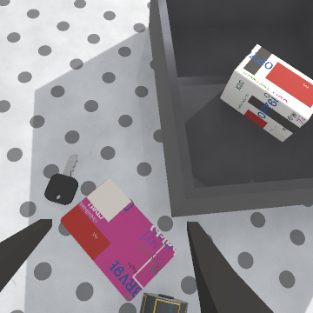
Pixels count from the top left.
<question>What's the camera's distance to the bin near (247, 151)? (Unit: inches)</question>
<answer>Around 10.7 inches.</answer>
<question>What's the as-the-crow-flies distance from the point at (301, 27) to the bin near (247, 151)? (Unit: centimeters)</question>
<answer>Estimated: 16.9 centimeters.</answer>
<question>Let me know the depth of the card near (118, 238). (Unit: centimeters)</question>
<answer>23.8 centimeters or so.</answer>
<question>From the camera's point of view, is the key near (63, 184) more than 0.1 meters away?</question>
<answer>yes</answer>
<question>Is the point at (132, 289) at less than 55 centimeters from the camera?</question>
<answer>yes</answer>
